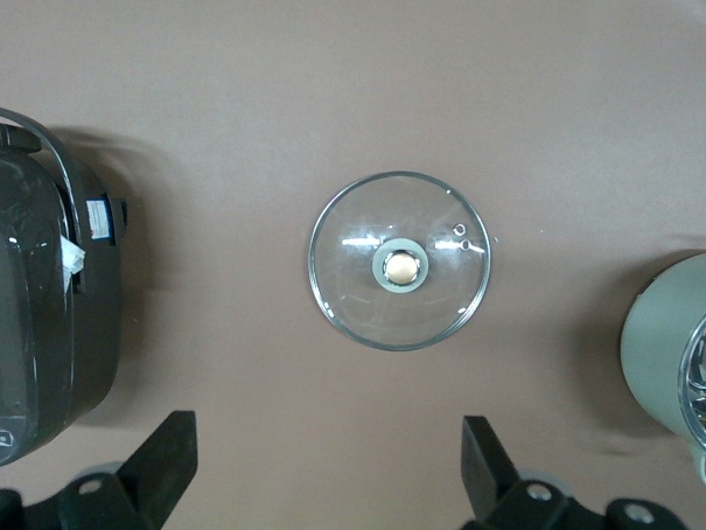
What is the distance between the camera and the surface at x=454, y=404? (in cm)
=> 63.2
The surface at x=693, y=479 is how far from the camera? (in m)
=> 0.631
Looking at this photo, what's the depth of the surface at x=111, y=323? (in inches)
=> 22.0
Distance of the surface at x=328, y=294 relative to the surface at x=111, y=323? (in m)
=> 0.274
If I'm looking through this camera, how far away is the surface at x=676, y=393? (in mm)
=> 486
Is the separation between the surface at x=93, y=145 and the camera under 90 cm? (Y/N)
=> Y
